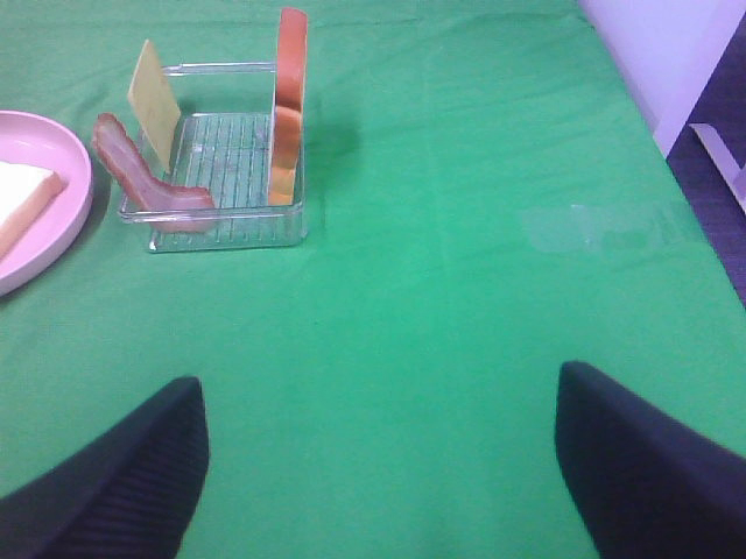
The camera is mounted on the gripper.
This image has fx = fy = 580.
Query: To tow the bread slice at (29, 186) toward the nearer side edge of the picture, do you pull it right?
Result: No.
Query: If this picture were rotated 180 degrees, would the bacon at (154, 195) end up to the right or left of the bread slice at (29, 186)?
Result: Left.
